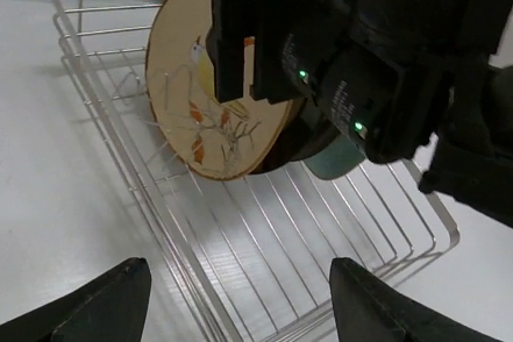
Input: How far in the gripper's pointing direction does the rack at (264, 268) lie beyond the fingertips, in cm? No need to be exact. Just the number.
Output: 19
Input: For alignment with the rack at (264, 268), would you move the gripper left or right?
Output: right
